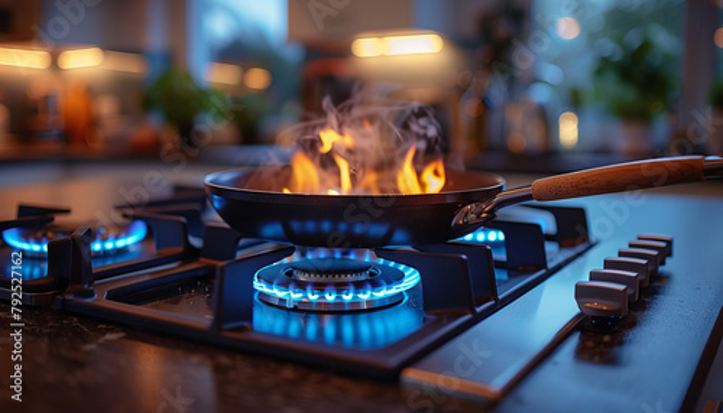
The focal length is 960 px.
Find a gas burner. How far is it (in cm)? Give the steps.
Location: (334, 282)
Opposite edges: (253, 283), (418, 280)
Apparent span = √((418 - 253)² + (283 - 280)²) = 165 px
Actual span ≈ 11.8 cm
Distance from the camera = focal length × actual span / apparent span = 960 × 11.8 / 165 = 68.7 cm
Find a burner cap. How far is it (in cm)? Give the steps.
Location: (330, 270)
Opposite edges: (291, 270), (370, 269)
Apparent span = √((370 - 291)² + (270 - 269)²) = 79 px
Actual span ≈ 5.8 cm
Distance from the camera = focal length × actual span / apparent span = 960 × 5.8 / 79 = 70.5 cm
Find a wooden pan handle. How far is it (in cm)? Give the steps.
Location: (621, 178)
Opposite edges: (532, 191), (702, 166)
Apparent span = √((702 - 532)² + (191 - 166)²) = 172 px
Actual span ≈ 11.4 cm
Distance from the camera = focal length × actual span / apparent span = 960 × 11.4 / 172 = 63.6 cm
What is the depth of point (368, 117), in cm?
86.6
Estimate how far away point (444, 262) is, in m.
0.645
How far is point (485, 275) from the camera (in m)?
0.682
